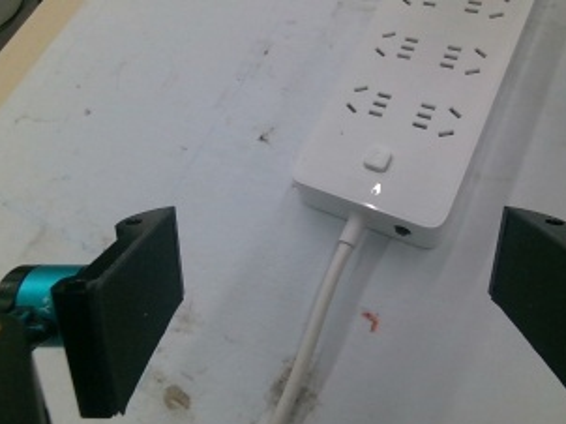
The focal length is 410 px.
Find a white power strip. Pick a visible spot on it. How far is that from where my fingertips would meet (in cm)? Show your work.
Where the fingertips would meet: pixel (334, 252), depth ≈ 11.4 cm
White power strip: pixel (381, 166), depth ≈ 20.8 cm
Forward = object depth - fingertip depth = 20.8 - 11.4 = 9.4 cm
Right of the fingertips ≈ 3.2 cm
Down from the fingertips ≈ -3.8 cm
Total distance = √(forward² + right² + down²) = √(9.4² + 3.2² + (-3.8)²) = 10.6 cm
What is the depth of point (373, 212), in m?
0.206
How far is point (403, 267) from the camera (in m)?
0.218
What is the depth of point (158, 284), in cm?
9.2
